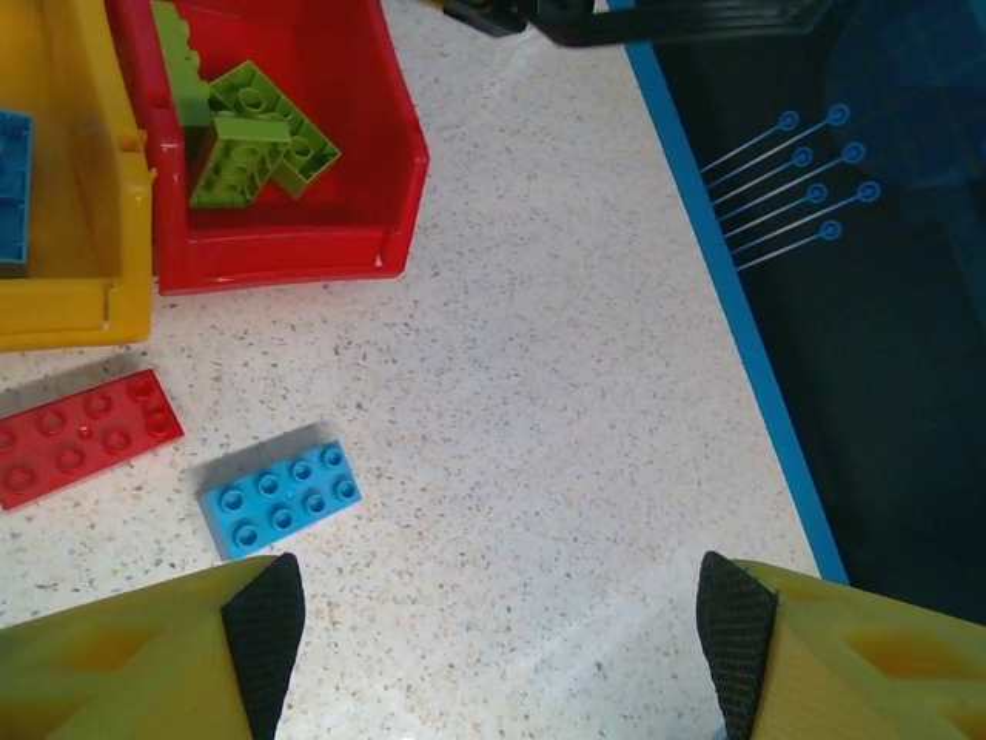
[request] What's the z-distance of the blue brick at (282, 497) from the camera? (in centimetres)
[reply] about 26.6 centimetres
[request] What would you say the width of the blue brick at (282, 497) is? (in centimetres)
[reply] about 3.1 centimetres
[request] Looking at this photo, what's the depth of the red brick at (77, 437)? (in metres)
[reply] about 0.226 metres
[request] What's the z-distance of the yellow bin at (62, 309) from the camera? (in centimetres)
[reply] about 21.7 centimetres
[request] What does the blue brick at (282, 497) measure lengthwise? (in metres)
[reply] about 0.065 metres
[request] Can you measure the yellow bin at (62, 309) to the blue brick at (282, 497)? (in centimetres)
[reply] about 11.3 centimetres
